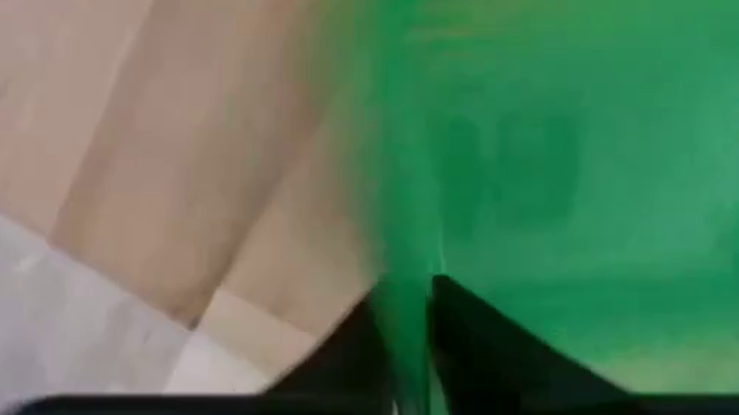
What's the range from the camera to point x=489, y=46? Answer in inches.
4.5 in
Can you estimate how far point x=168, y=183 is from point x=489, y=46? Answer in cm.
9.0 cm
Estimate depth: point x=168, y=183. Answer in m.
0.130 m
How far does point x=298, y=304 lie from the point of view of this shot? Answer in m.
0.139 m
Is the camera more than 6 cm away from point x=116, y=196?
yes
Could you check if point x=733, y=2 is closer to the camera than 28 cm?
yes
